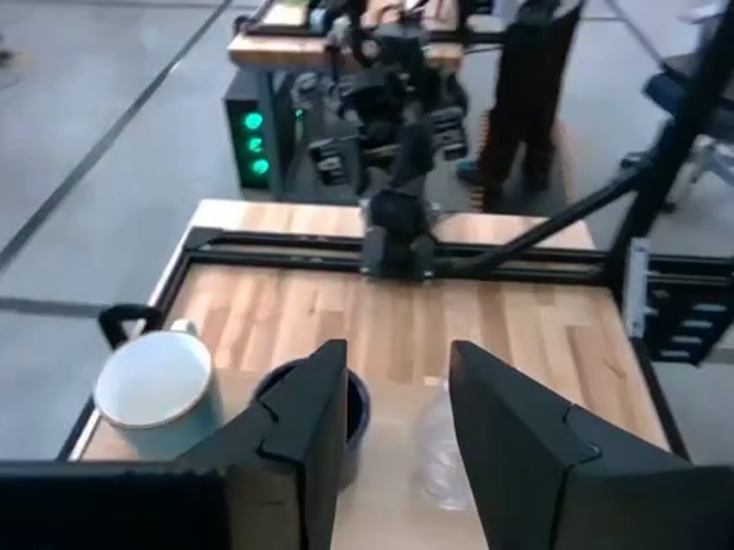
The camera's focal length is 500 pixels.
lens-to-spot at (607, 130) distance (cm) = 290
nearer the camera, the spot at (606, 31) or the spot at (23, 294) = spot at (23, 294)
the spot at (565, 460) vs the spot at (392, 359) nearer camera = spot at (565, 460)
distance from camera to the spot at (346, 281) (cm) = 87
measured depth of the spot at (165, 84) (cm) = 350
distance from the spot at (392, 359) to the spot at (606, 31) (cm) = 447
